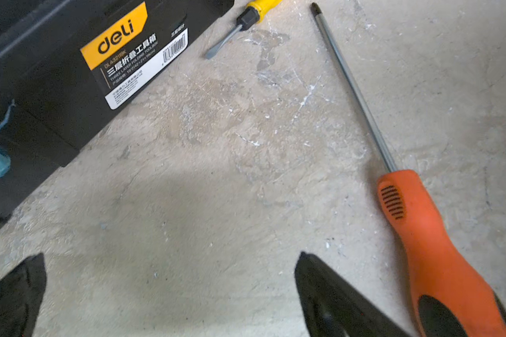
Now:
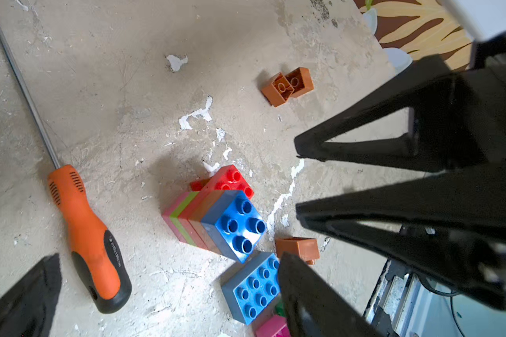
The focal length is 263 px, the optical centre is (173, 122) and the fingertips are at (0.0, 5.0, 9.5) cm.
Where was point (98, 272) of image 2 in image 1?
out of view
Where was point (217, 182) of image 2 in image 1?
out of view
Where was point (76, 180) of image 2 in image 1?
[427, 195]
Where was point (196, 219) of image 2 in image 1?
out of view
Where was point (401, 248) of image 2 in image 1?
out of view
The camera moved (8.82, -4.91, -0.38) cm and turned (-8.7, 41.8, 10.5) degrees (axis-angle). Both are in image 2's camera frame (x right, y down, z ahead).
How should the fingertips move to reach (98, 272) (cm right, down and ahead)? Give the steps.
In image 1: out of view, so can't triangulate
Depth by eye ≈ 18.8 cm
Right of the camera ≈ -5.4 cm
Down from the camera ≈ 10.1 cm
Offset = (right, down, depth) - fingertips = (-5.4, 10.1, 18.8) - (0.0, 5.0, 9.5) = (-5.4, 5.1, 9.3) cm
Would closing now pinch that exact spot? no
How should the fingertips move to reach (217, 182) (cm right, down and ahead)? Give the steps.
In image 1: out of view, so can't triangulate
Depth by eye ≈ 22.3 cm
Right of the camera ≈ 3.7 cm
Down from the camera ≈ 4.8 cm
Offset = (right, down, depth) - fingertips = (3.7, 4.8, 22.3) - (0.0, 5.0, 9.5) = (3.7, -0.2, 12.8) cm
Would closing now pinch that exact spot? no
